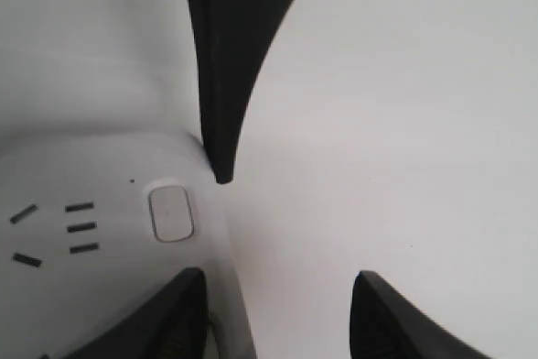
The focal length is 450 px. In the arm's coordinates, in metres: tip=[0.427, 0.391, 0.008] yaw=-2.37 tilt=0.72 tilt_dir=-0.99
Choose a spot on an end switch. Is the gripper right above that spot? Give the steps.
End switch: pixel (170, 212)
Spot straight below the gripper: (256, 336)
Offset right in the picture ≈ -0.031 m
Offset up in the picture ≈ 0.031 m
Picture right, in the arm's axes = (cos(yaw), sin(yaw)) = (cos(-2.37), sin(-2.37)) = (-0.717, -0.697)
Picture up, in the arm's axes = (-sin(yaw), cos(yaw)) = (0.697, -0.717)
Move = offset right * picture right + offset up * picture up = -0.031 * (-0.717, -0.697) + 0.031 * (0.697, -0.717) = (0.044, -0.001) m
Goal = tip + move = (0.427, 0.391) + (0.044, -0.001) = (0.471, 0.390) m
Distance to move = sqrt(0.044^2 + (-0.001)^2) = 0.044 m
Lined up (within 0.02 m)? 0.044 >= 0.02, so no
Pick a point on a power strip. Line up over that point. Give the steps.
Power strip: pixel (91, 174)
Spot straight below the gripper: (256, 336)
Offset right in the picture ≈ -0.054 m
Offset up in the picture ≈ 0.040 m
Picture right, in the arm's axes = (cos(yaw), sin(yaw)) = (cos(-2.37), sin(-2.37)) = (-0.717, -0.697)
Picture up, in the arm's axes = (-sin(yaw), cos(yaw)) = (0.697, -0.717)
Move = offset right * picture right + offset up * picture up = -0.054 * (-0.717, -0.697) + 0.040 * (0.697, -0.717) = (0.067, 0.009) m
Goal = tip + move = (0.427, 0.391) + (0.067, 0.009) = (0.494, 0.400) m
Distance to move = sqrt(0.067^2 + 0.009^2) = 0.068 m
Lined up before the move (within 0.02 m)? 0.068 >= 0.02, so no
